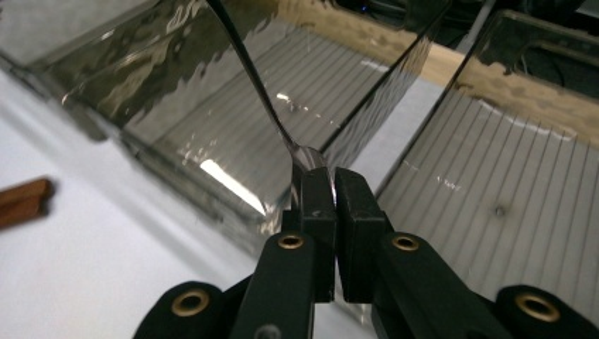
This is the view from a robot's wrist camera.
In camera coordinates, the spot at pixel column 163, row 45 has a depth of 0.226 m.
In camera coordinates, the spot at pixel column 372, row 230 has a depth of 0.073 m.
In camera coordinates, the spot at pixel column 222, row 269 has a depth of 0.204 m.
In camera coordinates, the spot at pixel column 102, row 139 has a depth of 0.262 m.
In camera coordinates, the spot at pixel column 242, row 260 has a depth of 0.207 m.
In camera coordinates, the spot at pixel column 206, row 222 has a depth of 0.222 m.
